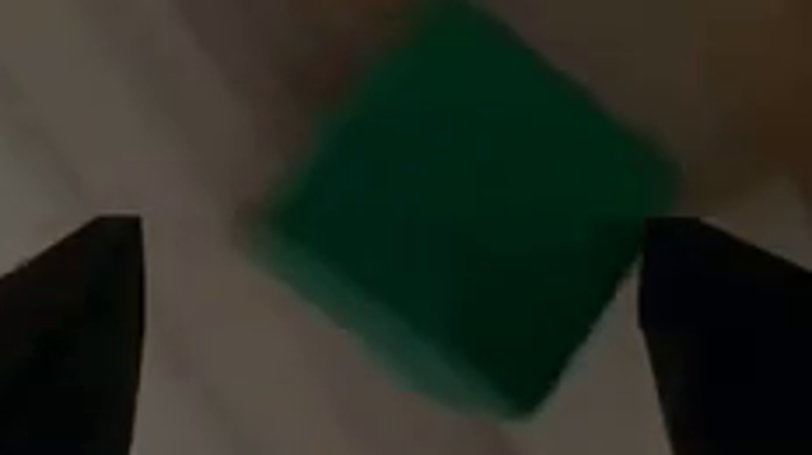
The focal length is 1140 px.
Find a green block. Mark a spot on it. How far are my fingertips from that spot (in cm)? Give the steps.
Where the fingertips would meet: at (421, 271), depth ≈ 11.0 cm
Green block: at (474, 190), depth ≈ 10.3 cm
Ahead = object depth − fingertip depth = 10.3 − 11.0 = -0.7 cm
Right of the fingertips ≈ 0.4 cm
Down from the fingertips ≈ -0.8 cm
Distance = √(ahead² + right² + down²) = √((-0.7)² + 0.4² + (-0.8)²) = 1.1 cm
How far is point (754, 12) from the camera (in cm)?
10.4
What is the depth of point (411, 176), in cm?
10.2
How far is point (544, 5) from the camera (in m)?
0.110
